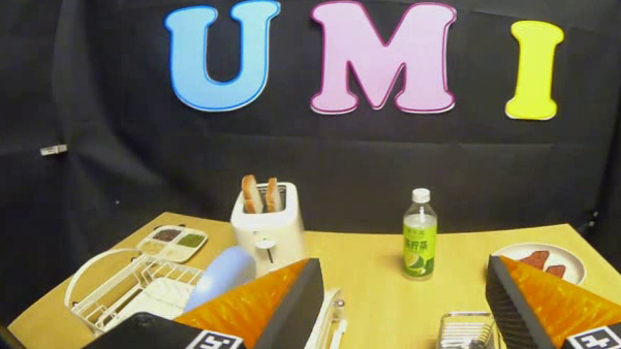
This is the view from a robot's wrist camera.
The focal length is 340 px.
[request] From the camera's point of view, is the white toaster seen at (267, 225) more than 80 cm away? Write 1 for yes and 0 for no.
[reply] 0
[request] Estimate the distance that separates the small divided dish seen at (175, 243) and the green bottle seen at (420, 236).
[reply] 56.4 cm
[request] Check if the green bottle seen at (420, 236) is closer to camera than the small divided dish seen at (175, 243). Write 1 for yes and 0 for no.
[reply] 1
[request] At what distance from the camera does the surface at (389, 199) appear?
[reply] 84.8 cm
[request] Q: distance between the white toaster seen at (267, 225) and the surface at (304, 193)?
[reply] 30.3 cm
[request] How far from the camera would you say the surface at (472, 262) is?
[reply] 63.4 cm
